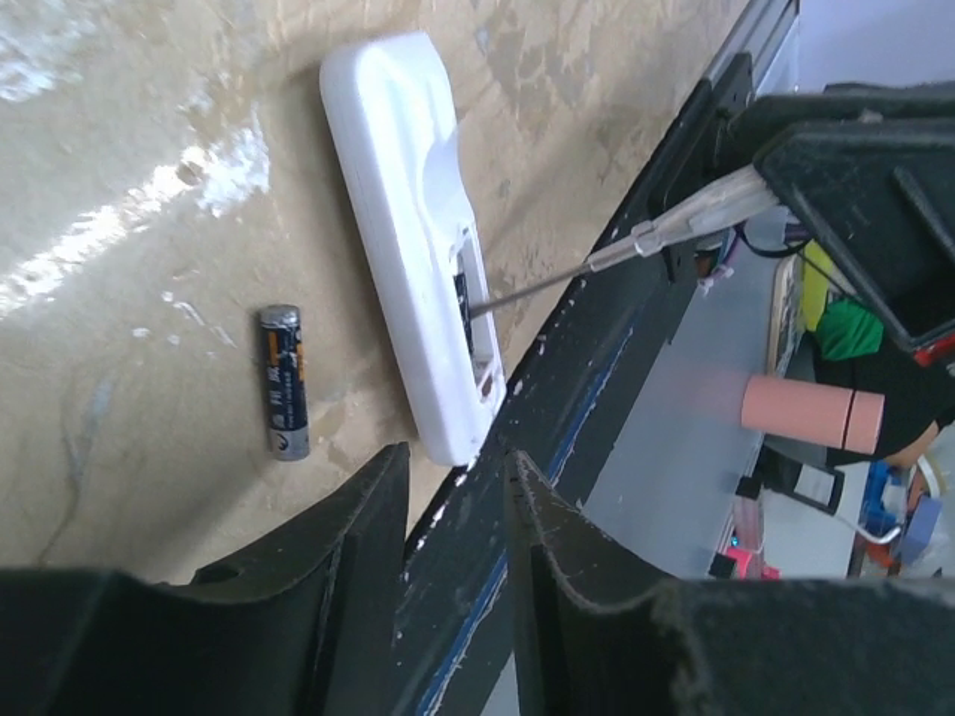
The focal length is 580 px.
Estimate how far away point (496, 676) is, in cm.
28.2
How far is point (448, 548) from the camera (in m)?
0.237
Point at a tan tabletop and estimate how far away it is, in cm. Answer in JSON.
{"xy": [135, 179], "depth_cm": 12.2}
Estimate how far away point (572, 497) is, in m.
0.319
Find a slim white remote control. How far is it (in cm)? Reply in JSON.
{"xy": [403, 224], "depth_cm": 15.8}
